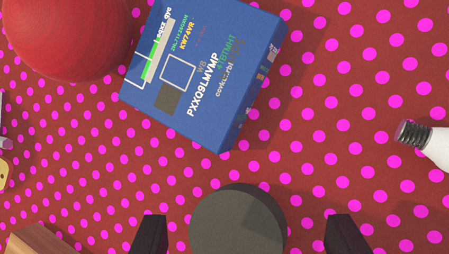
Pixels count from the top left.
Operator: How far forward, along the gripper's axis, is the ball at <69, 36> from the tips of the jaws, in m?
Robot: 0.047
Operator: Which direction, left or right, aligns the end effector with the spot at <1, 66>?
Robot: left
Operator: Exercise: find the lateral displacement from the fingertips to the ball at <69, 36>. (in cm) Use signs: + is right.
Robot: -8.6
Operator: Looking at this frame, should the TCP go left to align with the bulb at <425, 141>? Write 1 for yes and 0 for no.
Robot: 0
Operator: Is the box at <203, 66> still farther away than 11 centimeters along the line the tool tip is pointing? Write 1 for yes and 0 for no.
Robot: 0
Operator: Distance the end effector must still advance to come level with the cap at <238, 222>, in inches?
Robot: 0.9
